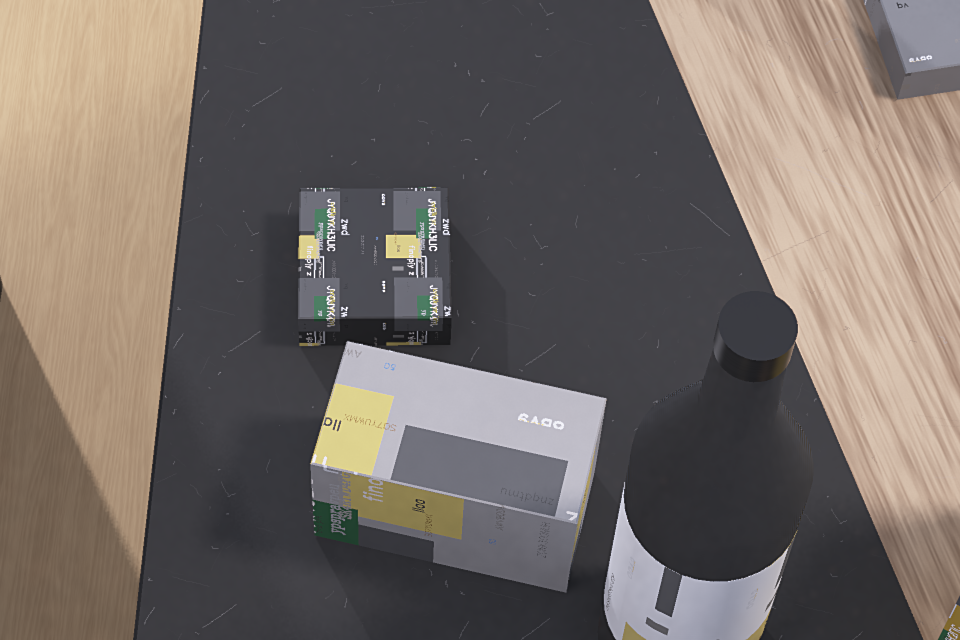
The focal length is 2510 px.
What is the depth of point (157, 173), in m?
2.040
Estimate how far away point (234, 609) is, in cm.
120.0
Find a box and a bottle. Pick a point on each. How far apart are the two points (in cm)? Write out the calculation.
Box: at (374, 266), depth ~ 126.3 cm
Bottle: at (713, 491), depth ~ 100.4 cm
Gap across the image ~ 17.5 cm
Depth gap = 126.3 - 100.4 = 25.9 cm
Total distance = sqrt(gap across the image**2 + depth gap**2) = sqrt(17.5**2 + 25.9**2) = 31.3 cm
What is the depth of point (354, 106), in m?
1.346
